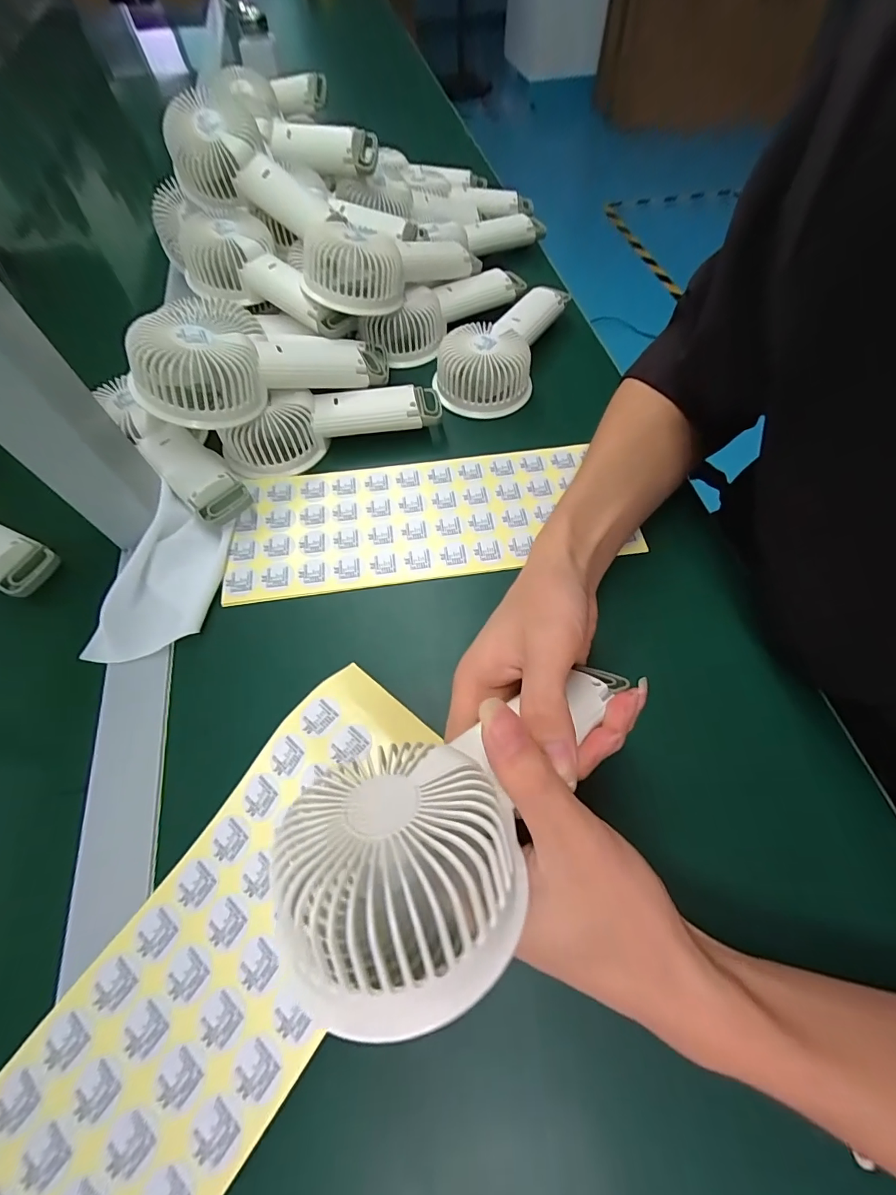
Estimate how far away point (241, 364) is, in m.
0.33
